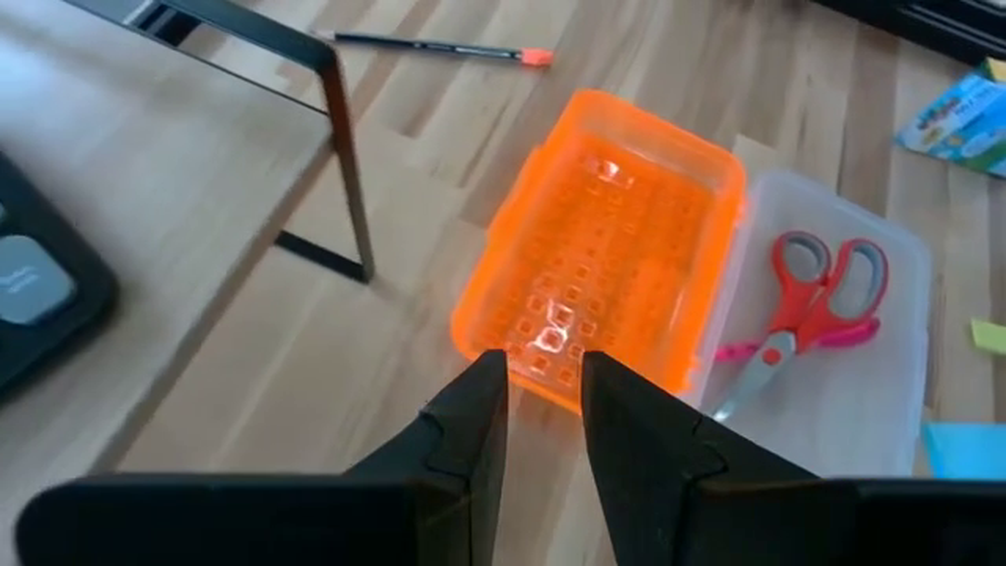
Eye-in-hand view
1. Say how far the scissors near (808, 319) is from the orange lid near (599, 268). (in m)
0.139
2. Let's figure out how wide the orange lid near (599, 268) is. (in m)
0.147
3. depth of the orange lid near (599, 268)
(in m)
0.347
